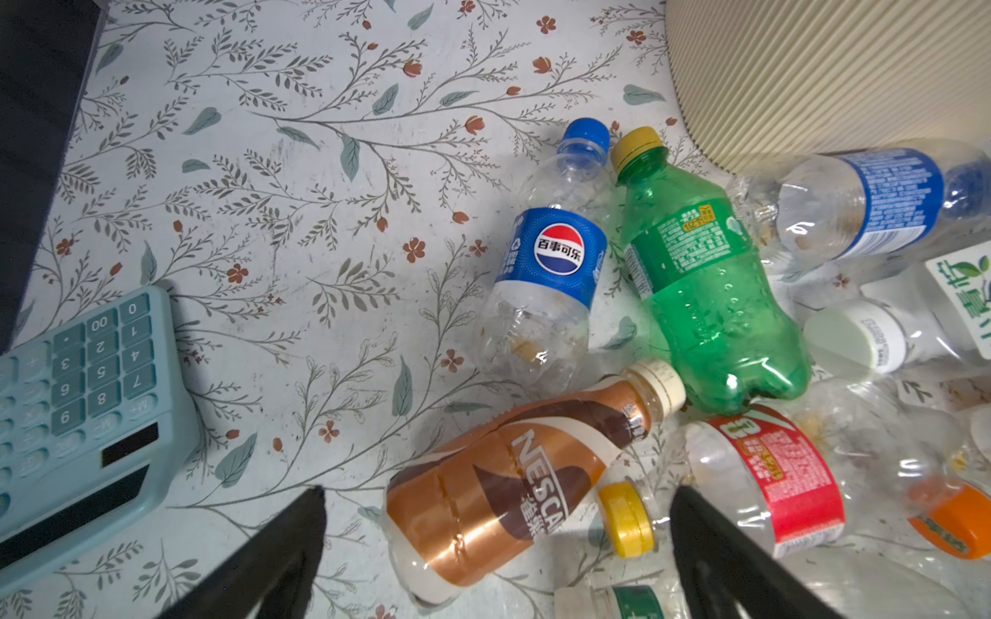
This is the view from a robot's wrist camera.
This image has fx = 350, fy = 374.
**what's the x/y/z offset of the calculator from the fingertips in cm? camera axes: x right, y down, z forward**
(-23.4, 0.7, 11.1)

